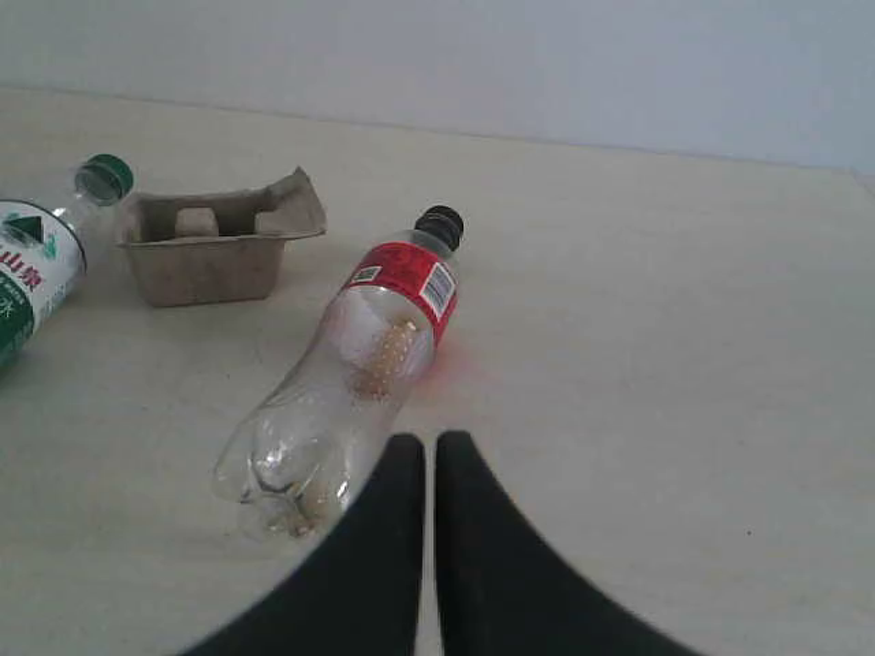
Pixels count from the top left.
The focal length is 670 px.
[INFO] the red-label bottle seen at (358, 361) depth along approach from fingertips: 196mm
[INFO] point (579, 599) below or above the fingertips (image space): below
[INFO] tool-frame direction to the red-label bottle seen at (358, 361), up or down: down
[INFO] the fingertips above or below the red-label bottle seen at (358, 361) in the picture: below
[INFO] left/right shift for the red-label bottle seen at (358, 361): left 35mm
